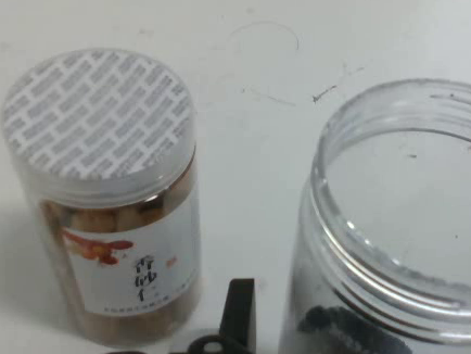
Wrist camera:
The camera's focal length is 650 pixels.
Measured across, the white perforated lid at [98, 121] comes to 2.4 inches.
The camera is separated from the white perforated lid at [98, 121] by 8.8 inches.
